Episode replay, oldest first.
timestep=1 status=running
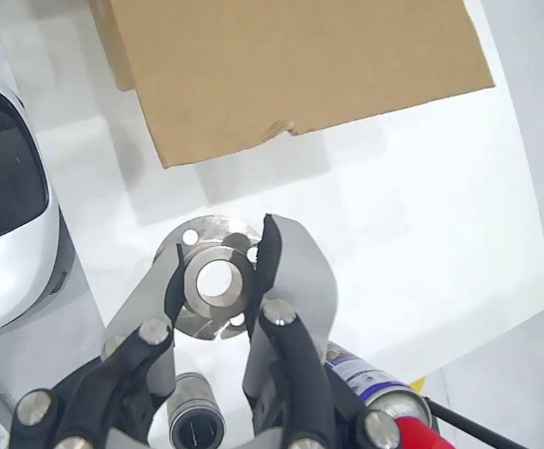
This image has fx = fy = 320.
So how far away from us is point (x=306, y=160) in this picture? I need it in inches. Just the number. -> 15.2
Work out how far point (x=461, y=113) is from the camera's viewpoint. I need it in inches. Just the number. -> 18.4
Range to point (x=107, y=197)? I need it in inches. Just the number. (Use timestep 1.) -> 11.9
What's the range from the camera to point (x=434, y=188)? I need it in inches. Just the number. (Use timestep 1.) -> 17.7
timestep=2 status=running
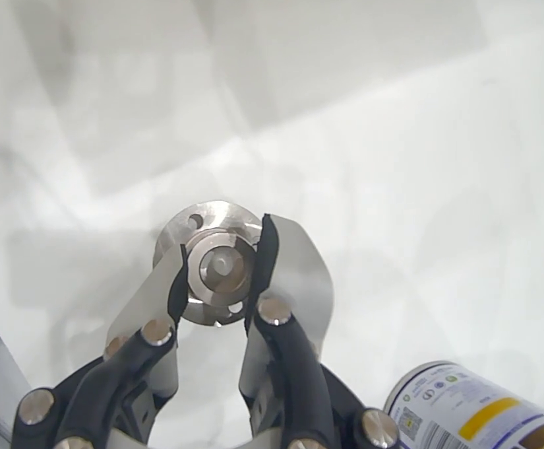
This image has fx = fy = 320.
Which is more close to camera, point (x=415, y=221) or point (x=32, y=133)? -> point (x=32, y=133)
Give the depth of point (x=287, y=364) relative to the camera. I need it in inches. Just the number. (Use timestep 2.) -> 2.8
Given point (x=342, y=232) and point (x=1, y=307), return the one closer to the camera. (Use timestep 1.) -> point (x=342, y=232)
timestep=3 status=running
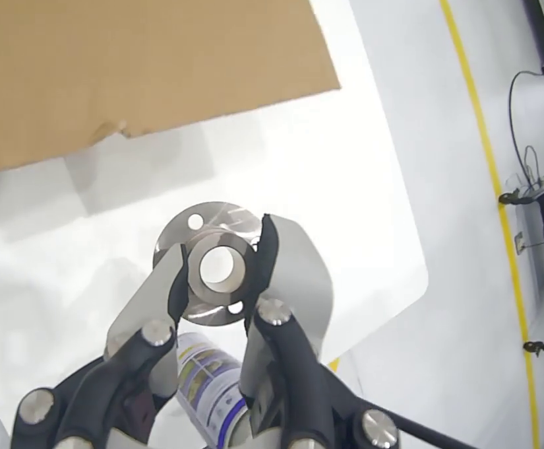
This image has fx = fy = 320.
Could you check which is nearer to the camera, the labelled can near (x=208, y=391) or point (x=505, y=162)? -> labelled can near (x=208, y=391)
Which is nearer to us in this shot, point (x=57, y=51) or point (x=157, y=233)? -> point (x=57, y=51)
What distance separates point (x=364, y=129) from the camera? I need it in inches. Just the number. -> 19.7
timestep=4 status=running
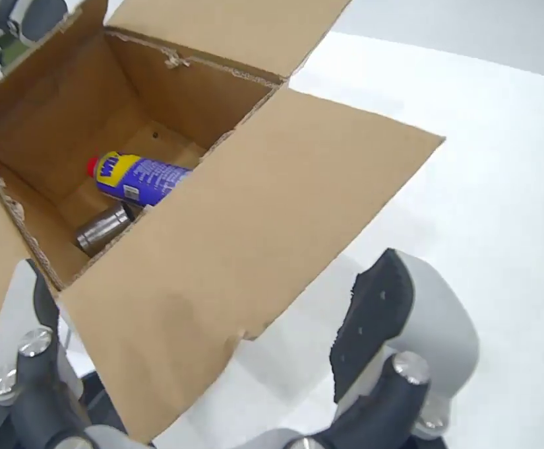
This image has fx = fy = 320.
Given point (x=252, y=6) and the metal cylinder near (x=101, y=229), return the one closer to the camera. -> point (x=252, y=6)
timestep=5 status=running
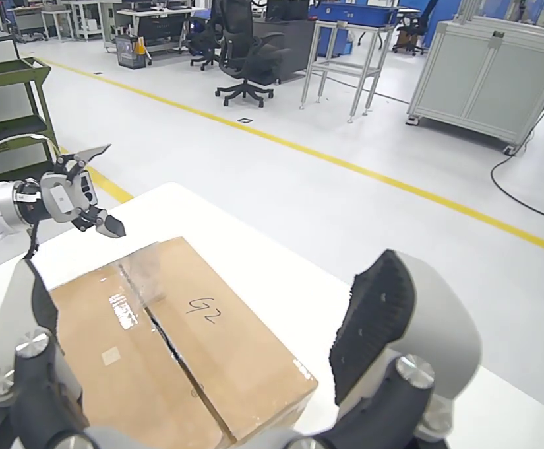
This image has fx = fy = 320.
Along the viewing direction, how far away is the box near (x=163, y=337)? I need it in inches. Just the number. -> 15.0
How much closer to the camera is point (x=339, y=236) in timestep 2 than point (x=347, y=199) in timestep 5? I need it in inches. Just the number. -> 80.2
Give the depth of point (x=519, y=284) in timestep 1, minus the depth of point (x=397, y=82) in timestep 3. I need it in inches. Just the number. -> -45.1
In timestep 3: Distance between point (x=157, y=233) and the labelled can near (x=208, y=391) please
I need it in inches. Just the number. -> 6.7
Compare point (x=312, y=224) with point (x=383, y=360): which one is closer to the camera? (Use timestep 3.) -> point (x=312, y=224)
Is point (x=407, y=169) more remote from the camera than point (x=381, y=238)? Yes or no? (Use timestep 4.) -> No.
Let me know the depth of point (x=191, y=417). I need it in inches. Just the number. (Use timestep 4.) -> 11.3
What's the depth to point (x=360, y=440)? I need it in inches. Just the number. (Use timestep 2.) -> 2.6
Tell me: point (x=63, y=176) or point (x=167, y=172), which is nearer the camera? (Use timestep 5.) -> point (x=63, y=176)
